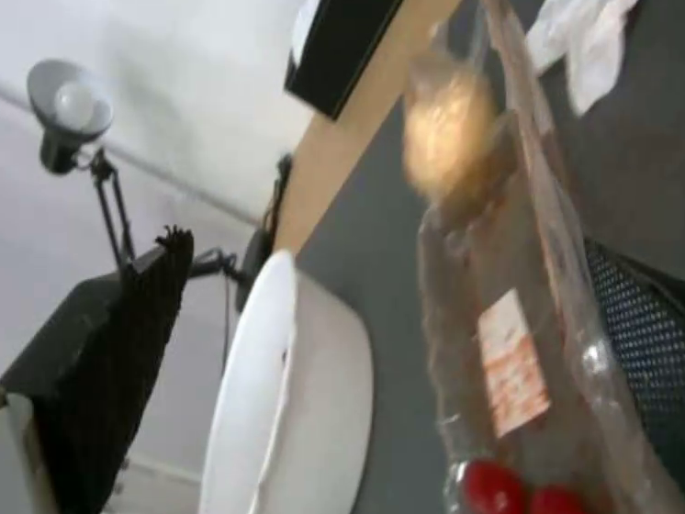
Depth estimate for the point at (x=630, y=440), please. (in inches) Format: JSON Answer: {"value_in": 7.5}
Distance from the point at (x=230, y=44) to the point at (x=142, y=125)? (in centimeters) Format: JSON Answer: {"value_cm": 28.5}
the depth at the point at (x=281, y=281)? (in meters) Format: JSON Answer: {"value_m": 0.477}
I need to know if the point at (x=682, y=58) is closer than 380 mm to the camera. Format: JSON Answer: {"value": true}
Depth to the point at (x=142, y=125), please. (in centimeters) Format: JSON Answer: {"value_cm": 100.2}
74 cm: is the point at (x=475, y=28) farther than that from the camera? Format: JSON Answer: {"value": false}
